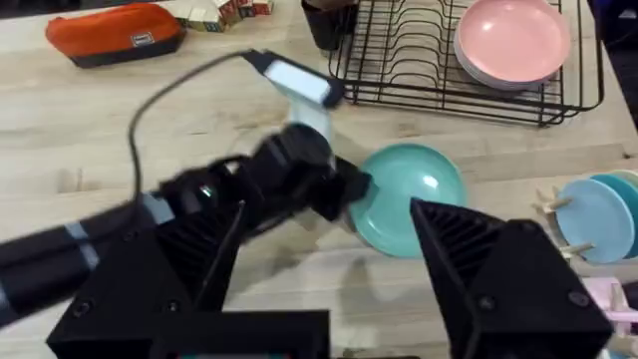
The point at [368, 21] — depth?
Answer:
About 697 mm.
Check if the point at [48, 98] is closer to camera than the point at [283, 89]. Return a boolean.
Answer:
False
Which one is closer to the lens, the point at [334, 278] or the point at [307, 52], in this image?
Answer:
The point at [334, 278].
